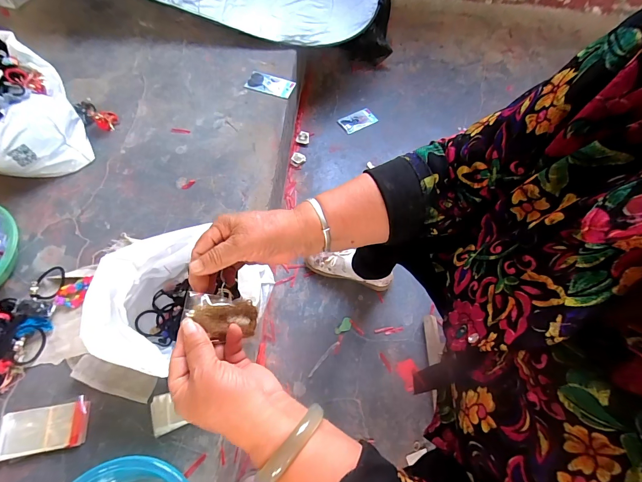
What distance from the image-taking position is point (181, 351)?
289mm

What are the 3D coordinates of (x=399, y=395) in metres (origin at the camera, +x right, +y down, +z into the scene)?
(0.185, 0.363, 0.745)

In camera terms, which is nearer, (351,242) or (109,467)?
(351,242)

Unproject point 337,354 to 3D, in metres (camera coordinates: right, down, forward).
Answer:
(0.041, 0.279, 0.778)

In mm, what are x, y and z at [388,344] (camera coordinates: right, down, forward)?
(171, 262, 795)

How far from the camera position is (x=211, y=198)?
74.7 cm

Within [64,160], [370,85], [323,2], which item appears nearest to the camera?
[64,160]

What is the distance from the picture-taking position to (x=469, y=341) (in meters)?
0.286

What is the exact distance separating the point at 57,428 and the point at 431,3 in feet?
6.575

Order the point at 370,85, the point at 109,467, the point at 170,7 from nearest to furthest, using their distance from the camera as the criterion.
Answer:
the point at 109,467, the point at 170,7, the point at 370,85

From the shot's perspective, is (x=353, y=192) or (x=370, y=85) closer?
(x=353, y=192)

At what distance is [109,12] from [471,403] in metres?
1.563

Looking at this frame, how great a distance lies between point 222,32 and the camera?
105.6 cm

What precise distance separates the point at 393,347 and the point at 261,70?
0.886m

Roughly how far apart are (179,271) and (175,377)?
0.400m

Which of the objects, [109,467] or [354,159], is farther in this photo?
[354,159]

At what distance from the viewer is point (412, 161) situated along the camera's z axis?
0.366 meters

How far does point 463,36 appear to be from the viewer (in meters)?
1.392

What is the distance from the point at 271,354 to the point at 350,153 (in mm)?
697

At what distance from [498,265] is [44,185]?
0.938 m

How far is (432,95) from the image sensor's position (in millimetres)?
1227

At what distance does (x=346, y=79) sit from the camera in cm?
126.9

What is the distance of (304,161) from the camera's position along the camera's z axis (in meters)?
1.053
